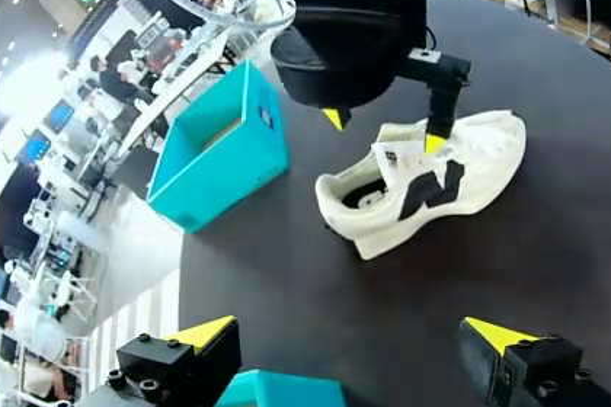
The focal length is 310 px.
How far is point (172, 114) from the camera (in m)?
2.92
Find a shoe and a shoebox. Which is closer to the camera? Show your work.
Shoe: at (400, 188), depth ≈ 33.6 cm
Shoebox: at (226, 148), depth ≈ 52.4 cm
Depths: 33.6 < 52.4
Closer to the camera: shoe
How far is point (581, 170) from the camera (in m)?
0.32
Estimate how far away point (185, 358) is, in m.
0.07
